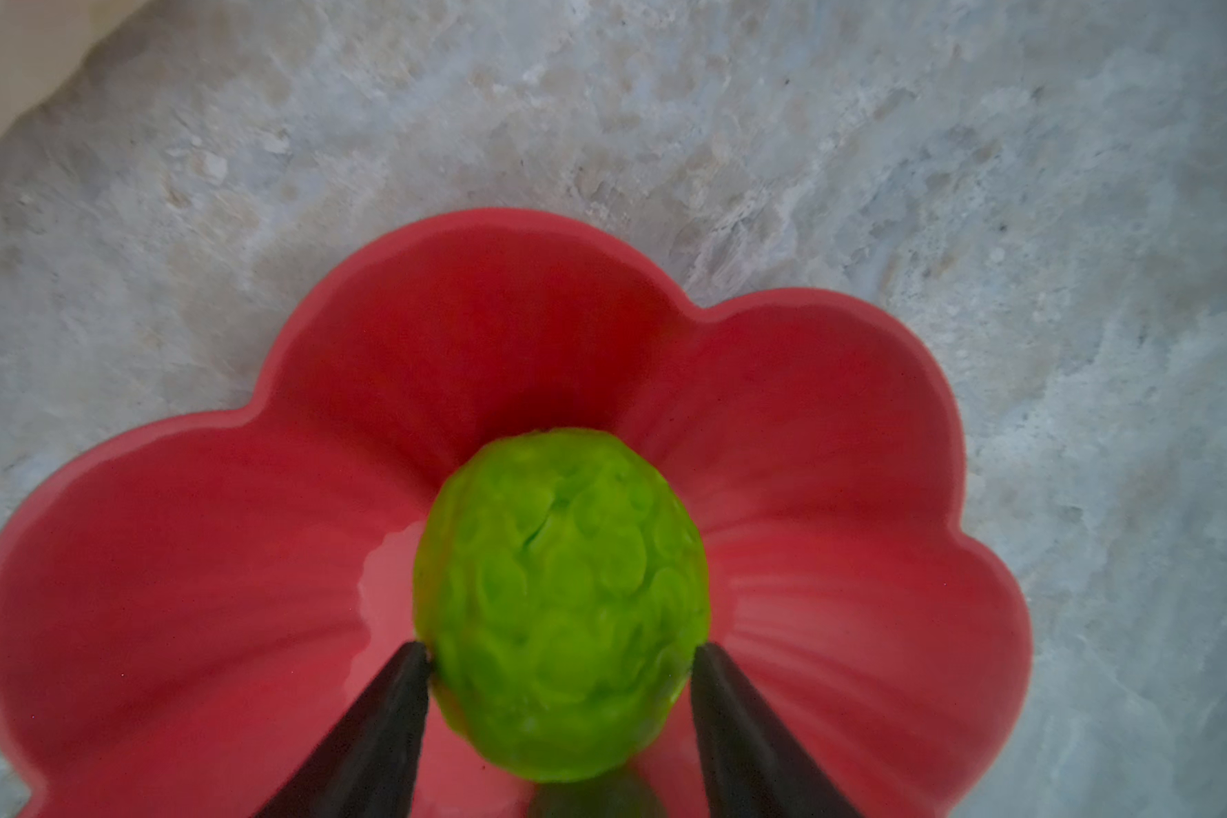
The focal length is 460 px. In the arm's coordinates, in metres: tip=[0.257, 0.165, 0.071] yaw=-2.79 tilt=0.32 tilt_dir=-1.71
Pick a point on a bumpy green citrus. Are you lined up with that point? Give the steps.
Bumpy green citrus: at (561, 599)
Going straight down, the gripper lands at: (570, 669)
Offset right in the picture ≈ -0.002 m
Offset up in the picture ≈ 0.016 m
Picture right, in the arm's axes = (cos(yaw), sin(yaw)) = (cos(-2.79), sin(-2.79)) = (-0.939, -0.344)
Picture up, in the arm's axes = (-sin(yaw), cos(yaw)) = (0.344, -0.939)
Move = offset right · picture right + offset up · picture up = -0.002 · (-0.939, -0.344) + 0.016 · (0.344, -0.939) = (0.007, -0.014) m
Target = tip + move = (0.257, 0.165) + (0.007, -0.014) = (0.264, 0.151) m
Length of the move = √(0.007² + (-0.014)²) = 0.016 m
Lined up (within 0.02 m)? 0.016 < 0.02, so yes
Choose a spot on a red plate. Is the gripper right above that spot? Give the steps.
Red plate: at (149, 564)
Going straight down, the gripper lands at: (570, 669)
Offset right in the picture ≈ -0.089 m
Offset up in the picture ≈ 0.016 m
Picture right, in the arm's axes = (cos(yaw), sin(yaw)) = (cos(-2.79), sin(-2.79)) = (-0.939, -0.344)
Picture up, in the arm's axes = (-sin(yaw), cos(yaw)) = (0.344, -0.939)
Move = offset right · picture right + offset up · picture up = -0.089 · (-0.939, -0.344) + 0.016 · (0.344, -0.939) = (0.089, 0.016) m
Target = tip + move = (0.257, 0.165) + (0.089, 0.016) = (0.346, 0.181) m
Length of the move = √(0.089² + 0.016²) = 0.090 m
Lined up (within 0.02 m)? 0.090 ≥ 0.02, so no
